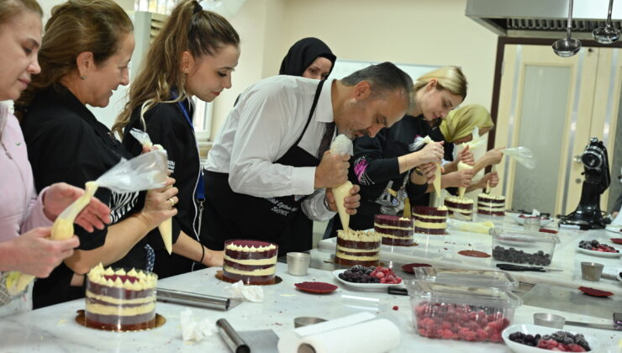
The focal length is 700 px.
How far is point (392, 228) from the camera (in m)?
3.207
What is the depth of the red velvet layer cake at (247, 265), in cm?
223.0
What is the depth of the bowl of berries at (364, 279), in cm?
231.8
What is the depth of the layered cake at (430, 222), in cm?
372.7
